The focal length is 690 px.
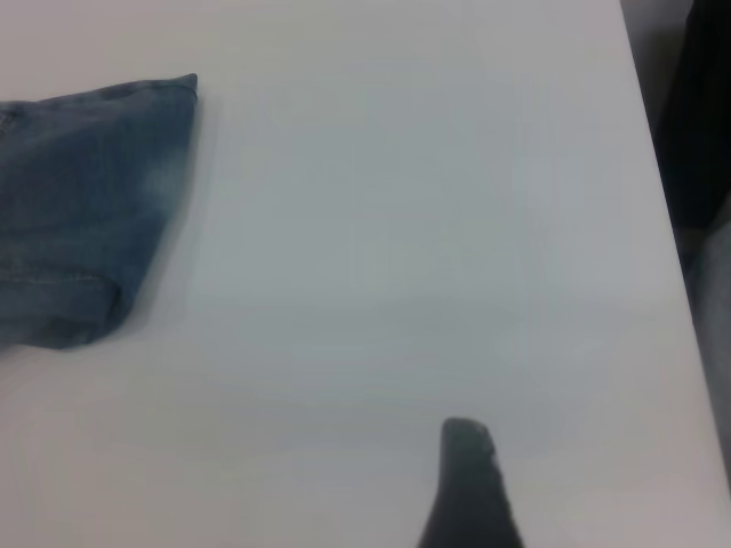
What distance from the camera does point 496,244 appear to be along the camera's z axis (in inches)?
18.55

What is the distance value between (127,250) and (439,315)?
0.707ft

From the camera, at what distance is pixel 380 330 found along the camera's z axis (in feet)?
1.45

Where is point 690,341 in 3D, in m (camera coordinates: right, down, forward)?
(0.203, 0.038, 0.429)

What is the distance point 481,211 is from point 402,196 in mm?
57

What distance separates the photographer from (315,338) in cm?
44.2

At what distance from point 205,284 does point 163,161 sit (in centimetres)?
11.0

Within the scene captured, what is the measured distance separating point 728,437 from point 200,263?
0.34m

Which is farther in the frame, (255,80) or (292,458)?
(255,80)

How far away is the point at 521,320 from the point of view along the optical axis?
0.44m

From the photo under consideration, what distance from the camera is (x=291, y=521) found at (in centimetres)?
38.4

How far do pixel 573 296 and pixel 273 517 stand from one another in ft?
0.75

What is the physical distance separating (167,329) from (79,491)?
108mm

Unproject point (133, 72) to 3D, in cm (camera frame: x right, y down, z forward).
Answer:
(-18.5, -17.0, 57.5)

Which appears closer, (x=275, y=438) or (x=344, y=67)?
(x=275, y=438)

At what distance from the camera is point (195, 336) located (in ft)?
1.47

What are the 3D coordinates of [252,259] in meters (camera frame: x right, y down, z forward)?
(-0.072, -0.014, 0.475)

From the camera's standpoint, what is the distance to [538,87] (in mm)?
548

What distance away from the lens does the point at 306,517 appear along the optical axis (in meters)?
0.39

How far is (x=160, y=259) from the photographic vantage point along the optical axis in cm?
47.8

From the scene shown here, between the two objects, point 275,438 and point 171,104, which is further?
point 171,104
